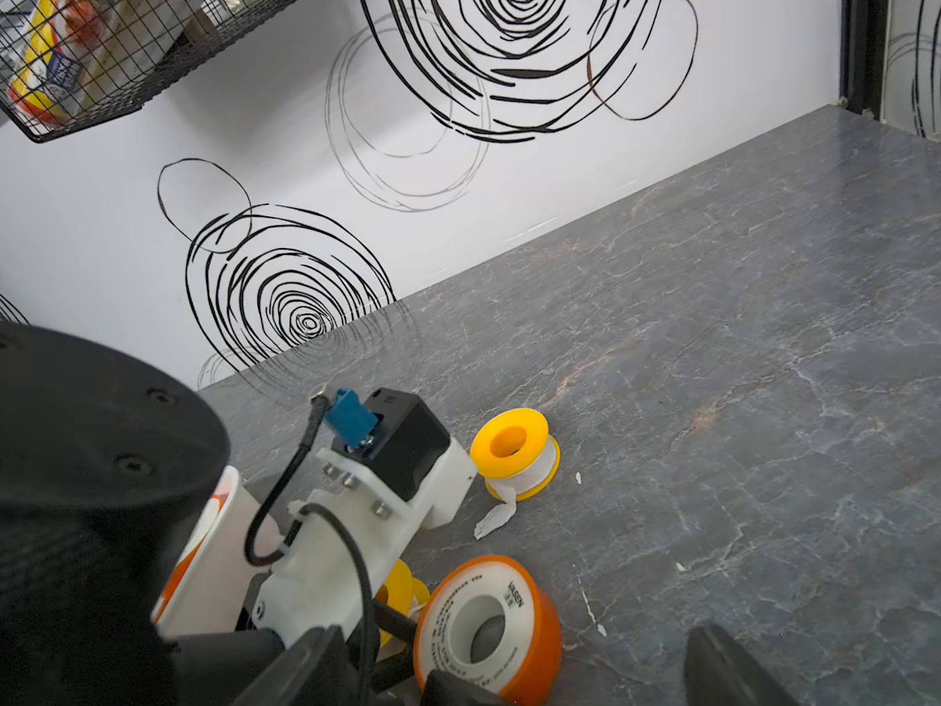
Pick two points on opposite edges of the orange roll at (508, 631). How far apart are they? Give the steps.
Real size ≈ 7.4 cm
Edges: (423, 611), (562, 644)
Size in pixels = √((562 − 423)² + (644 − 611)²) = 143 px
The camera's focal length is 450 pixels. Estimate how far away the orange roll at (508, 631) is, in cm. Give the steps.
Distance from the camera = focal length × real size ÷ size in pixels = 450 × 7.4 ÷ 143 = 23.3 cm
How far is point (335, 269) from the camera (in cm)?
65.2
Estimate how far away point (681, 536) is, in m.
0.237
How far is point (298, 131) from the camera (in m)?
0.558
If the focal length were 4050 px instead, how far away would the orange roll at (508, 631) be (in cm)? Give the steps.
Distance from the camera = focal length × real size ÷ size in pixels = 4050 × 7.4 ÷ 143 = 209.6 cm
